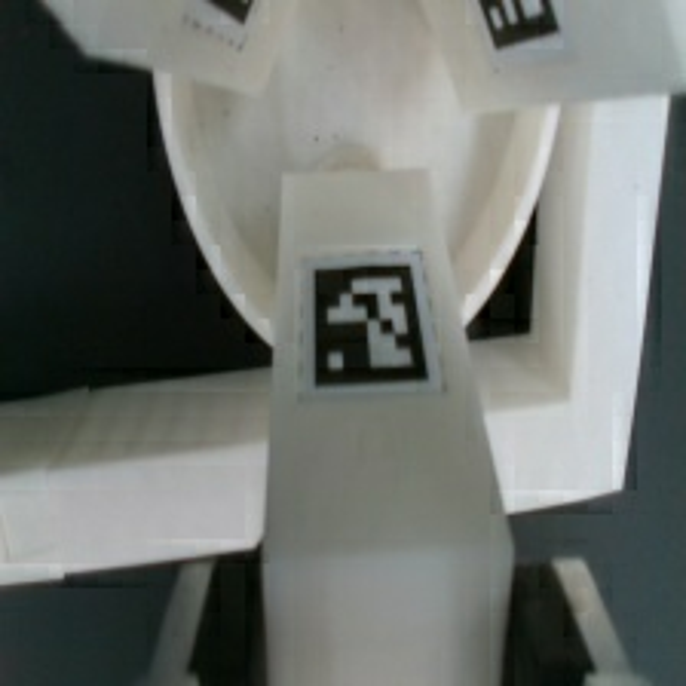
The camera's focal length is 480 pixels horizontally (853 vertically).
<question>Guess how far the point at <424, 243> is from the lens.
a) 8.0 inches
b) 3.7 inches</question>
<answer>b</answer>
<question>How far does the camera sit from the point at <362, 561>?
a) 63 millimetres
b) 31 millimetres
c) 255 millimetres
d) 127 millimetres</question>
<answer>a</answer>
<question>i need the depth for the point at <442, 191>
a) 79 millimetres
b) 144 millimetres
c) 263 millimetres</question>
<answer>b</answer>
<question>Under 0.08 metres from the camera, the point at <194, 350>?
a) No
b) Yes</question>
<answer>a</answer>
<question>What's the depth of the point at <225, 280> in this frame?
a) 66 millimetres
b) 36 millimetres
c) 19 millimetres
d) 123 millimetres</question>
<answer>d</answer>
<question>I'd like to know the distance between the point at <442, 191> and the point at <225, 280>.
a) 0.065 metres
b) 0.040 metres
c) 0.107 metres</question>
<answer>a</answer>
